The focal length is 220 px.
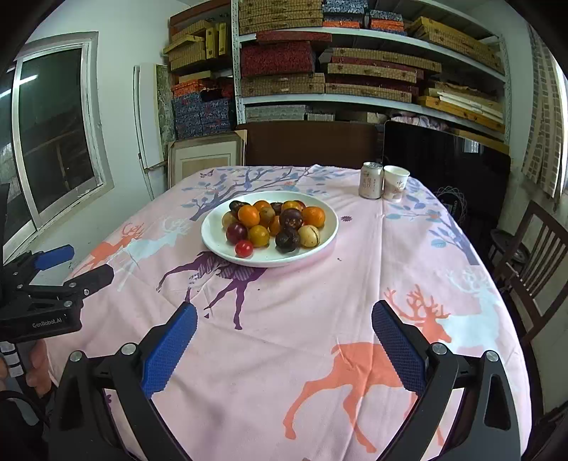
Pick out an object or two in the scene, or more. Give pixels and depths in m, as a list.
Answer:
- fruit (273,225): 0.392 m
- cloth (319,319): 0.261 m
- can (371,180): 0.521 m

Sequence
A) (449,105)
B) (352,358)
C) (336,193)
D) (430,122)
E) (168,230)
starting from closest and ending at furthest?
1. (352,358)
2. (168,230)
3. (336,193)
4. (449,105)
5. (430,122)

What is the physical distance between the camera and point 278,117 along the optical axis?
1247 millimetres

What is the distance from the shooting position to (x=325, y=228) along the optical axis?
403 millimetres

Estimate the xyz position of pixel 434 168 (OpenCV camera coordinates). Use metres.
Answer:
(0.863, -0.427, 1.001)

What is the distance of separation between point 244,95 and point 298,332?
56.00 inches

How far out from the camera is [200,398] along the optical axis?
6.69 inches

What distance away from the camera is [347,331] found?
0.790 ft

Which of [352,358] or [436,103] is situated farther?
[436,103]

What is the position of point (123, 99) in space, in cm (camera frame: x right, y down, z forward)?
(-107.4, -94.5, 91.4)

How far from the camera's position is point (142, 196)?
4.385ft

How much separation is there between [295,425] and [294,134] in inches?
53.74

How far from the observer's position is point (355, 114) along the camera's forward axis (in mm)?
1157

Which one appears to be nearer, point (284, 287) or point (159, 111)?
point (284, 287)

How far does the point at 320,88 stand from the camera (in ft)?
3.440

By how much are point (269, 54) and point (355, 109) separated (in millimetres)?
643

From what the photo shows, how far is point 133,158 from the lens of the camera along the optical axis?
3.839 ft

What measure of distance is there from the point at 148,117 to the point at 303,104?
1115 millimetres
